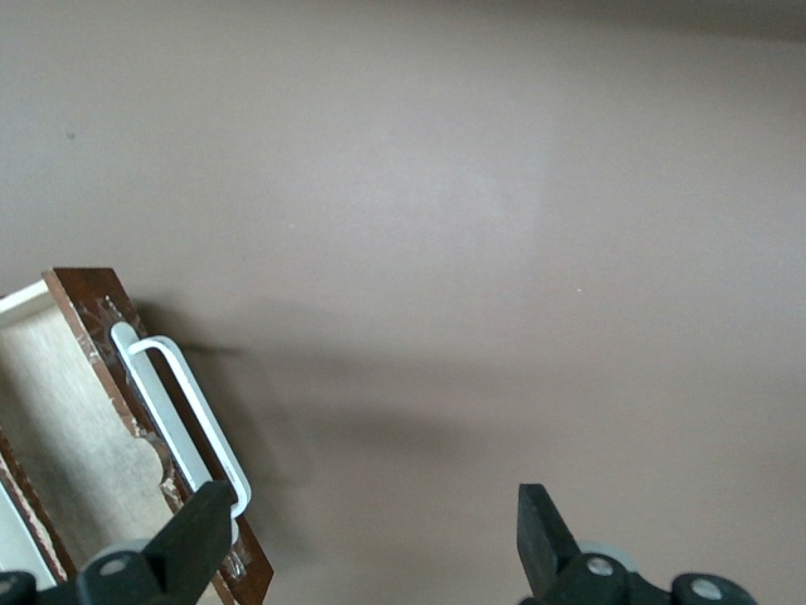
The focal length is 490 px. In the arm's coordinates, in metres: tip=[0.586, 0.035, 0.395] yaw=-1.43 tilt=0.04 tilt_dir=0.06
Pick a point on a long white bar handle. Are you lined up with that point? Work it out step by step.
Long white bar handle: at (132, 347)
Where the gripper would land: (392, 312)
Offset right in the image ≈ -0.189 m
Offset up in the image ≈ 0.001 m
Image right, in the arm's axes = (cos(yaw), sin(yaw)) = (cos(-1.43), sin(-1.43)) = (0.140, -0.990)
Image up, in the arm's axes = (-sin(yaw), cos(yaw)) = (0.990, 0.140)
Move = offset right * image right + offset up * image up = -0.189 * (0.140, -0.990) + 0.001 * (0.990, 0.140) = (-0.025, 0.187) m
Goal = tip + move = (0.586, 0.035) + (-0.025, 0.187) = (0.561, 0.222) m
Distance to move = sqrt((-0.025)^2 + 0.187^2) = 0.189 m
Lined up (within 0.02 m)? 0.189 >= 0.02, so no
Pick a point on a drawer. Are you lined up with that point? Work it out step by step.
Drawer: at (93, 478)
Where the gripper would land: (392, 312)
Offset right in the image ≈ -0.282 m
Offset up in the image ≈ -0.140 m
Image right, in the arm's axes = (cos(yaw), sin(yaw)) = (cos(-1.43), sin(-1.43)) = (0.140, -0.990)
Image up, in the arm's axes = (-sin(yaw), cos(yaw)) = (0.990, 0.140)
Move = offset right * image right + offset up * image up = -0.282 * (0.140, -0.990) + (-0.140) * (0.990, 0.140) = (-0.178, 0.260) m
Goal = tip + move = (0.586, 0.035) + (-0.178, 0.260) = (0.408, 0.295) m
Distance to move = sqrt((-0.178)^2 + 0.260^2) = 0.315 m
Lined up (within 0.02 m)? 0.315 >= 0.02, so no
